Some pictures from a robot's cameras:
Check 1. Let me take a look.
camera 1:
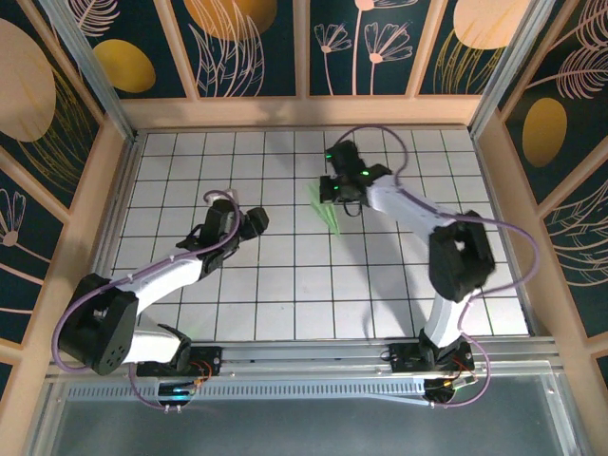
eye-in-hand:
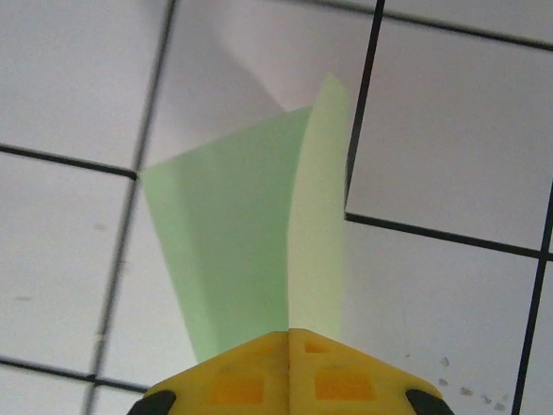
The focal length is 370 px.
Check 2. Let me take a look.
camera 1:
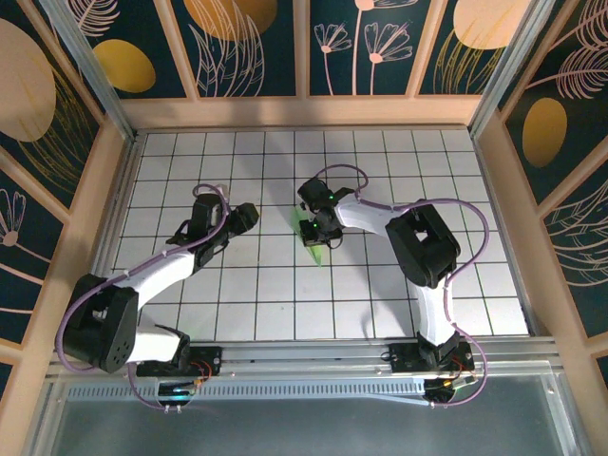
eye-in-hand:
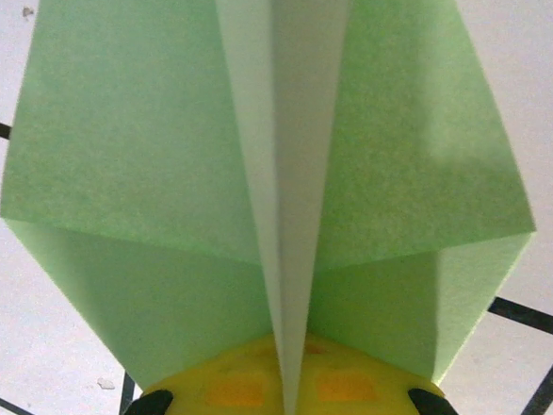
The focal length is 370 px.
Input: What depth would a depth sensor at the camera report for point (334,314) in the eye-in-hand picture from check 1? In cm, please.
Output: ~17.4 cm.
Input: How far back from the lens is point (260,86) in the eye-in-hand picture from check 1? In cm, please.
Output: ~18.0 cm.
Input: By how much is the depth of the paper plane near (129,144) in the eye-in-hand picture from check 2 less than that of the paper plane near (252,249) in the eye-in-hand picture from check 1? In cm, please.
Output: 11.0 cm.
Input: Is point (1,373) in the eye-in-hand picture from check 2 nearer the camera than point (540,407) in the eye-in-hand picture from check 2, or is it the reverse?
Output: Point (540,407) in the eye-in-hand picture from check 2.
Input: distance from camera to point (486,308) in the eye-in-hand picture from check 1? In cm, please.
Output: ~17.5 cm.
